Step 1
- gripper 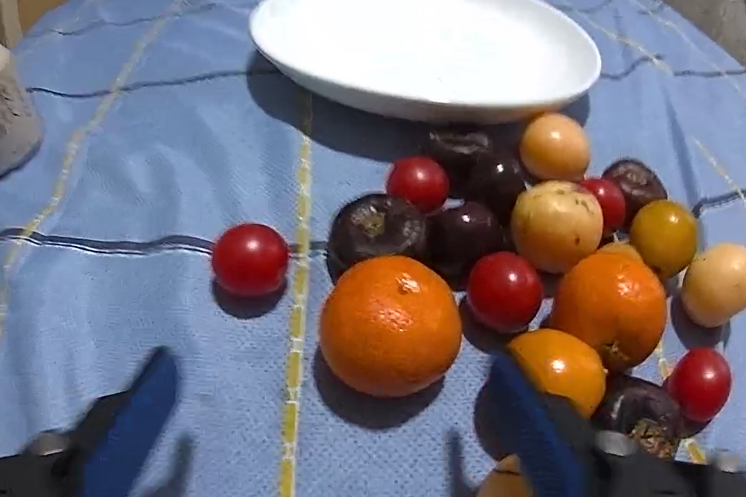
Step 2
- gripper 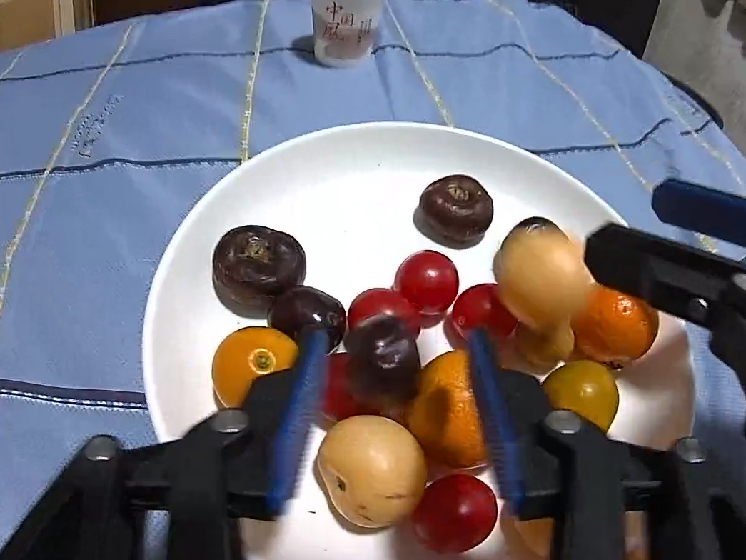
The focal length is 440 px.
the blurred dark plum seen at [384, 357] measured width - 1.0 inches
